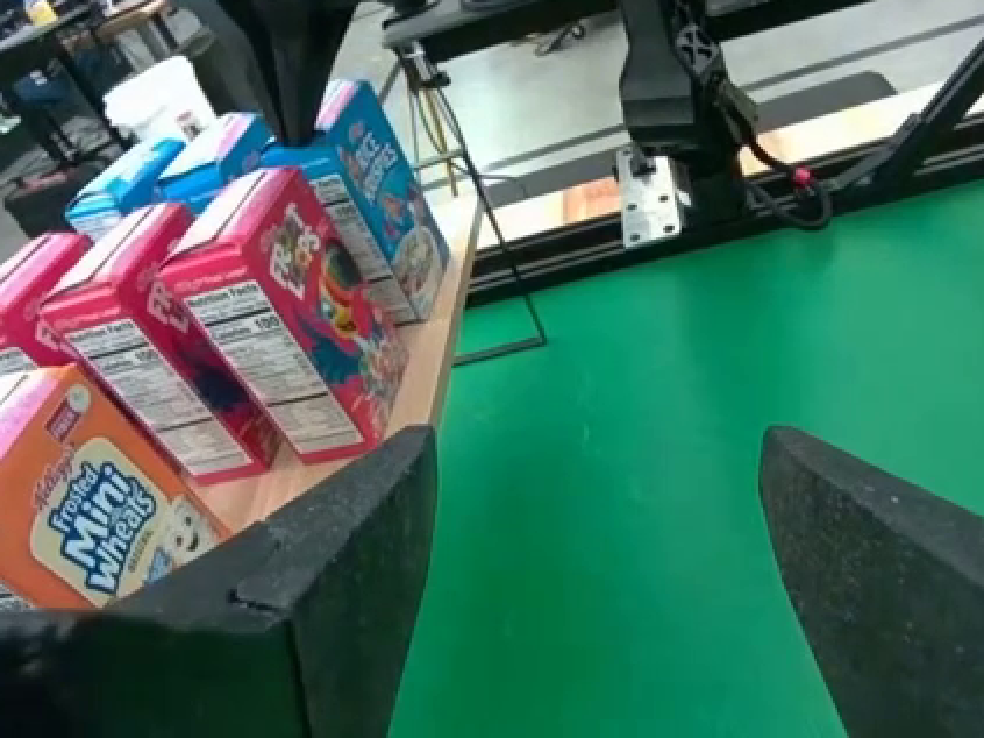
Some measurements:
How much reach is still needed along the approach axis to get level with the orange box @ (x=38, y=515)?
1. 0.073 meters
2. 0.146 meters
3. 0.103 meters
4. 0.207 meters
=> 3.
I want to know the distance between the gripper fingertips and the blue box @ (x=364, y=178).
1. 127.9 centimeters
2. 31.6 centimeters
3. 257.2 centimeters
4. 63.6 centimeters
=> 2.
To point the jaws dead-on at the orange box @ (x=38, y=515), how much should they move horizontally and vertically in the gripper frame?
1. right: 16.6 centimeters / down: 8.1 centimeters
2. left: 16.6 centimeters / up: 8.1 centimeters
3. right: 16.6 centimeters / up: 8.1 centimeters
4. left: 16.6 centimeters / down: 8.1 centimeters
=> 4.
